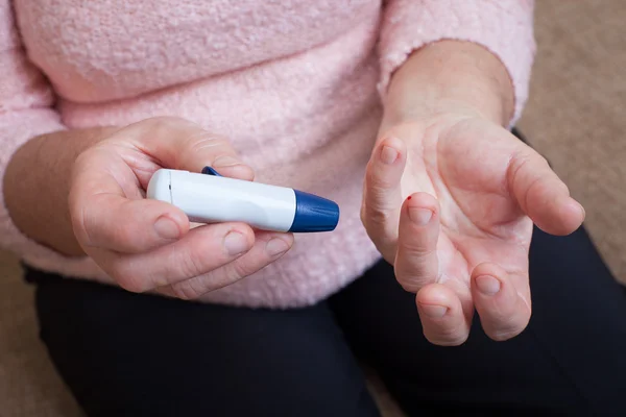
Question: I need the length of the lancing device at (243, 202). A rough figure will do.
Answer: 9 centimeters

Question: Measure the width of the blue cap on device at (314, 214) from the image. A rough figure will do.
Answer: 2 centimeters

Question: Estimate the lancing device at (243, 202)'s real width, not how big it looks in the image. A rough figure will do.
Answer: 2 centimeters

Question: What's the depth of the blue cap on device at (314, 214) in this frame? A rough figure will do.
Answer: 44 centimeters

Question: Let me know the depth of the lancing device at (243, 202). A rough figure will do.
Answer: 42 centimeters

